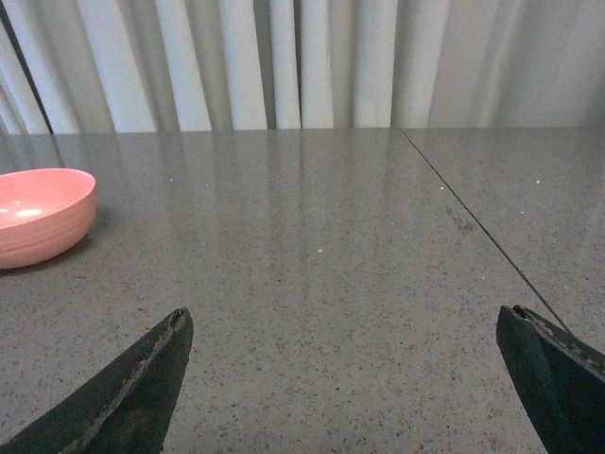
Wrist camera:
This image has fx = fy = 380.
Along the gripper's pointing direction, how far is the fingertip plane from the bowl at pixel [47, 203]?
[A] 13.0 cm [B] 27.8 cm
[B]
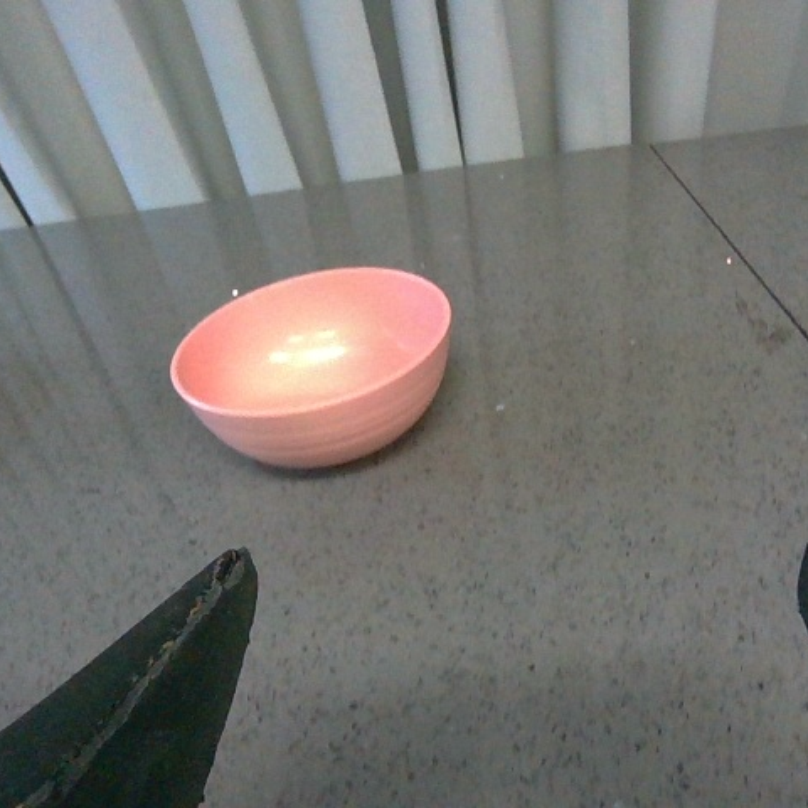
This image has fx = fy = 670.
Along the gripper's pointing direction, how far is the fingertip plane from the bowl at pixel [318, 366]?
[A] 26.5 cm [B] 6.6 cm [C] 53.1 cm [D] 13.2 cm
[A]
